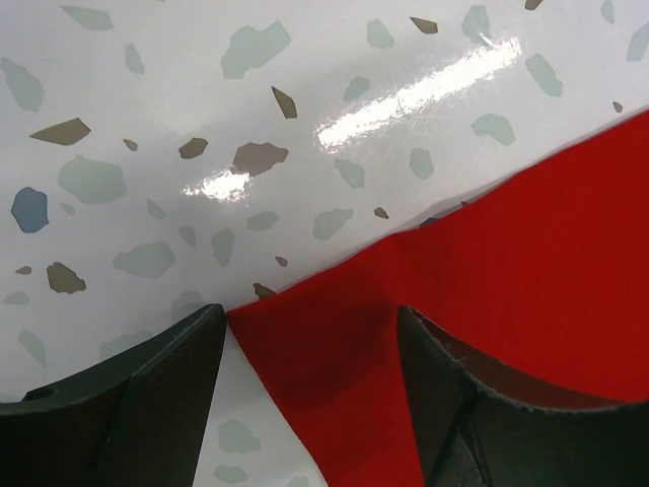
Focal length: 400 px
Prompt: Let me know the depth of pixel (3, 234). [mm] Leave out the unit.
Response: 137

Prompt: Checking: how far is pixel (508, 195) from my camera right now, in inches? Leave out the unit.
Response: 6.2

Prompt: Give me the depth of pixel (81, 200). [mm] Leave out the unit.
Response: 138

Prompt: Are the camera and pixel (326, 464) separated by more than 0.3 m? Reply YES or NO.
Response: NO.

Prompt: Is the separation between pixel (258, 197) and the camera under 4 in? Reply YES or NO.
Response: NO.

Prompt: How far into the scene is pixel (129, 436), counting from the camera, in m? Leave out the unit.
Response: 0.077

